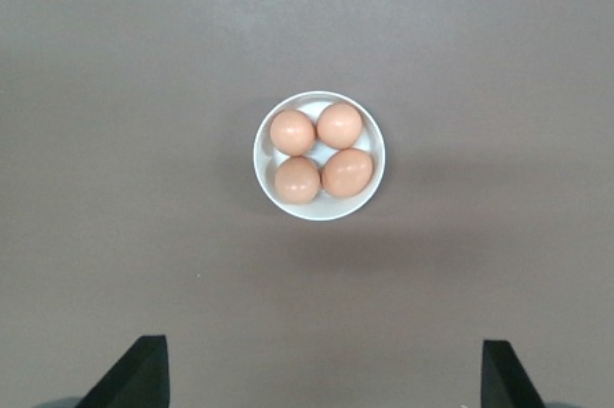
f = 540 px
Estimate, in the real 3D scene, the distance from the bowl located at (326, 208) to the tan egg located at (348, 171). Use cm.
4.3
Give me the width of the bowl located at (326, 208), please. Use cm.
11.9
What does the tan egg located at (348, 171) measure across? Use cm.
5.2
